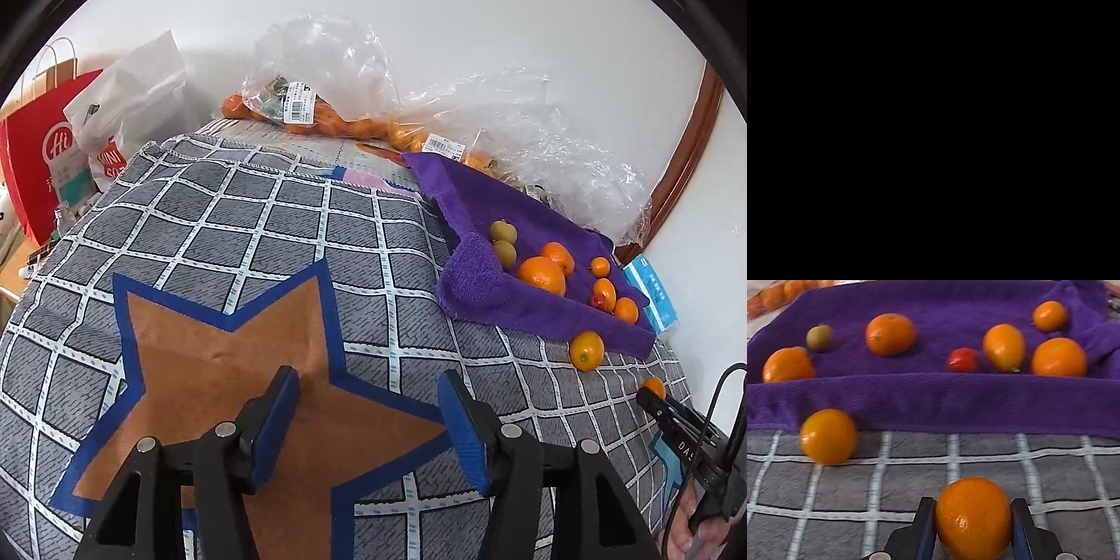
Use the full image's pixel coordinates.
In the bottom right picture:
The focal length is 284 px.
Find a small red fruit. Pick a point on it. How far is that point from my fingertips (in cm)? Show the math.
Where the fingertips would meet: at (975, 512), depth ≈ 12.9 cm
Small red fruit: at (962, 359), depth ≈ 19.6 cm
Forward = object depth - fingertip depth = 19.6 - 12.9 = 6.7 cm
Right of the fingertips ≈ -0.9 cm
Down from the fingertips ≈ -8.9 cm
Straight-line distance = √(forward² + right² + down²) = √(6.7² + (-0.9)² + (-8.9)²) = 11.2 cm
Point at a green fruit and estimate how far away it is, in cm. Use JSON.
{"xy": [818, 336], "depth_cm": 22.2}
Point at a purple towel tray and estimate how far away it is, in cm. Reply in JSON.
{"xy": [922, 402], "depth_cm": 16.3}
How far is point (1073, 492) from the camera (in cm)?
14.8
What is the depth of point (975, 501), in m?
0.106
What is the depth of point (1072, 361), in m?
0.184
